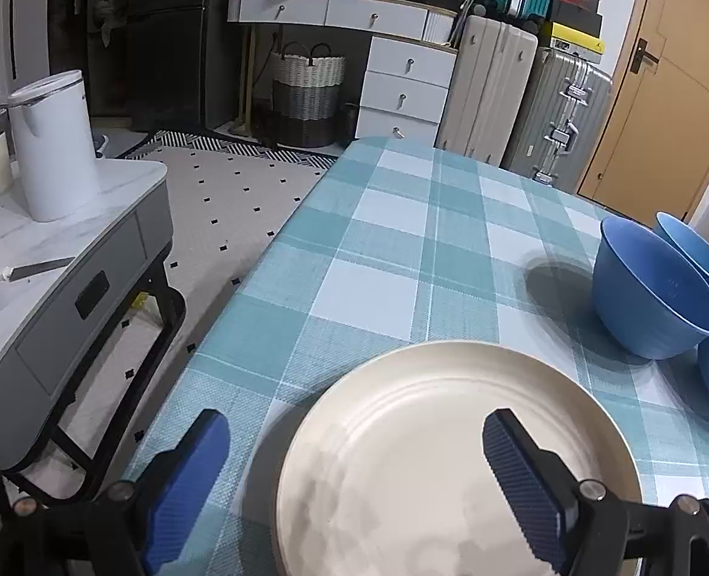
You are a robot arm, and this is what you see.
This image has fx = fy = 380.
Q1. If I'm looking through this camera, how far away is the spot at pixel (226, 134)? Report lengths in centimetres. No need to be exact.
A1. Roughly 168cm

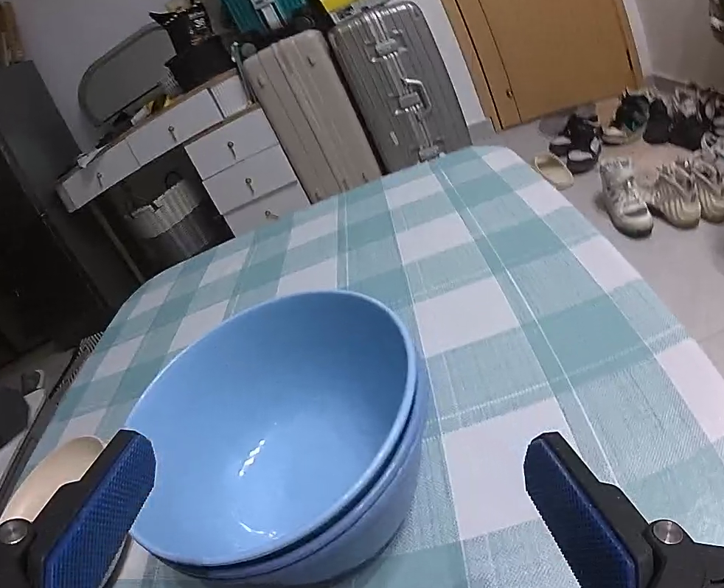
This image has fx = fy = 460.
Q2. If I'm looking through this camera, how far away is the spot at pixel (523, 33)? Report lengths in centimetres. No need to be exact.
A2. Roughly 181cm

